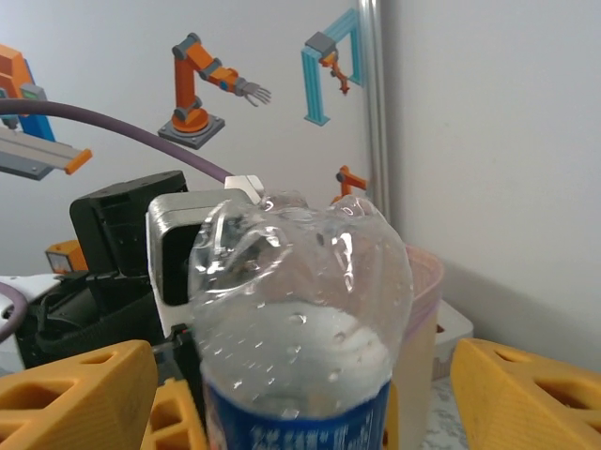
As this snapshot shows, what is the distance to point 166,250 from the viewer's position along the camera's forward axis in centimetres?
13.8

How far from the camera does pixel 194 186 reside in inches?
28.17

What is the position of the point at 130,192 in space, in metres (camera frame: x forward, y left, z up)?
(0.203, 0.094, 0.017)

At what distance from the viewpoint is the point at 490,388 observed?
0.252 ft

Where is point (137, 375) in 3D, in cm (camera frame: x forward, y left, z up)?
(8.5, 3.8, -3.5)

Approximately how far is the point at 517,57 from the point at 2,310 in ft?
2.358

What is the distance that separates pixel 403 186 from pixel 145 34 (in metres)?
0.641

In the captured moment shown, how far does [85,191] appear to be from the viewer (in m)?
0.644

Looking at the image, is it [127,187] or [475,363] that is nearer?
[475,363]

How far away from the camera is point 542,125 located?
0.577 meters

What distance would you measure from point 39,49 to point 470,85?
72.3 centimetres

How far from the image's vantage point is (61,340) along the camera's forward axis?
0.221m

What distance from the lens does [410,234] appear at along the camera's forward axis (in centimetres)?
94.3

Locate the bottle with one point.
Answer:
[300, 319]

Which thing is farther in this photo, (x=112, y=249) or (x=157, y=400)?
(x=112, y=249)

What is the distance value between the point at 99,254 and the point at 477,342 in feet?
0.706

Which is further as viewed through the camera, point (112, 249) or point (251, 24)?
point (251, 24)

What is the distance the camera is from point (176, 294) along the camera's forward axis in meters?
0.153
